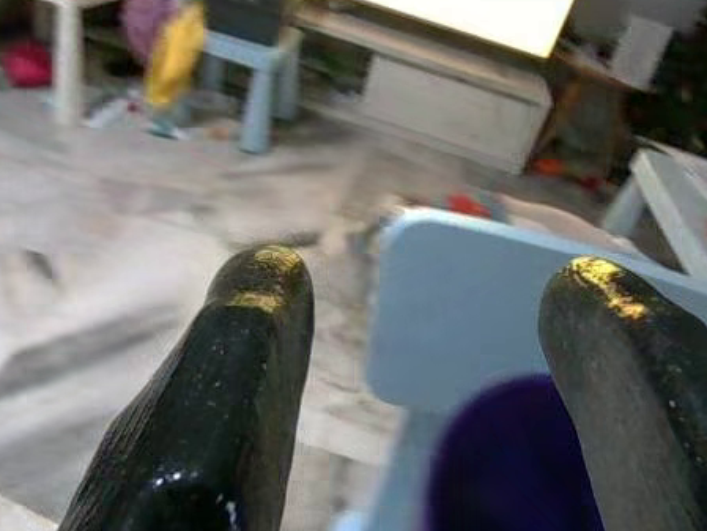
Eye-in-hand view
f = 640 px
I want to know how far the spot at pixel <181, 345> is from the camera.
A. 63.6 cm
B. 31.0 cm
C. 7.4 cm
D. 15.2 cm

C.

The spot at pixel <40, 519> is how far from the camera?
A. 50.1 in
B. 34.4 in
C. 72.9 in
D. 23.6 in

B.

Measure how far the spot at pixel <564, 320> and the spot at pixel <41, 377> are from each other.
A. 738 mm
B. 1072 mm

B.

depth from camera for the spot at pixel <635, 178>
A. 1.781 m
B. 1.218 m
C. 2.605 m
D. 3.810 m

B.

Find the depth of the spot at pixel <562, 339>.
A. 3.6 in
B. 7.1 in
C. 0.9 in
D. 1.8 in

A.

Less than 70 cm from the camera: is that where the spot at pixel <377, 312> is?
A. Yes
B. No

A.

